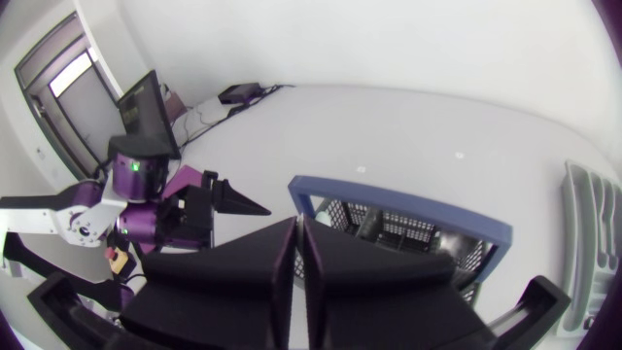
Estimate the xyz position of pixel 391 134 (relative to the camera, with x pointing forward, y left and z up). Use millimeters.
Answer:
(525, -225, 74)

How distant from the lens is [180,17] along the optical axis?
0.990 metres

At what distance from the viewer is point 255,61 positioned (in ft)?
3.190

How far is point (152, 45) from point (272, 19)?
1.511 metres

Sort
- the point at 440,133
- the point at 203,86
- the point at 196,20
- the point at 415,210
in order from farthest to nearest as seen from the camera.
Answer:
the point at 203,86
the point at 196,20
the point at 440,133
the point at 415,210

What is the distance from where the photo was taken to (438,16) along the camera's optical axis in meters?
0.414

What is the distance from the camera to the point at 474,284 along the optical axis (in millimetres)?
149

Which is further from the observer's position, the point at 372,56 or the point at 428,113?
the point at 372,56

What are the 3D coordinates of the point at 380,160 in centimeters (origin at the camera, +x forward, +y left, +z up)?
(47.5, -17.6, 0.7)

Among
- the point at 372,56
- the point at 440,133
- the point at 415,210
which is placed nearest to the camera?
the point at 415,210

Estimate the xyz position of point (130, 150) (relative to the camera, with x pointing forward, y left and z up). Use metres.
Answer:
(0.173, 0.172, 0.014)

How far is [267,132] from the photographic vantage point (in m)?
0.721

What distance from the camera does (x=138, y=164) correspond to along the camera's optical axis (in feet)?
0.574

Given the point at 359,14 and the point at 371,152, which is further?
the point at 359,14

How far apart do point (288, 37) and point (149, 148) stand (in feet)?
2.485

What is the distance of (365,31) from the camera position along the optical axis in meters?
0.588

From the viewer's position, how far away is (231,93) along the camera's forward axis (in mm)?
1018

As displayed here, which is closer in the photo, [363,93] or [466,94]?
[466,94]

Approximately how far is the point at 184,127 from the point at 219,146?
49.3cm

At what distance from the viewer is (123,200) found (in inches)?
7.45

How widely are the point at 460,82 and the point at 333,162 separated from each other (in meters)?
0.471

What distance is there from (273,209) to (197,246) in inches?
9.94

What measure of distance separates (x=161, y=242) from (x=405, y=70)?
745 millimetres
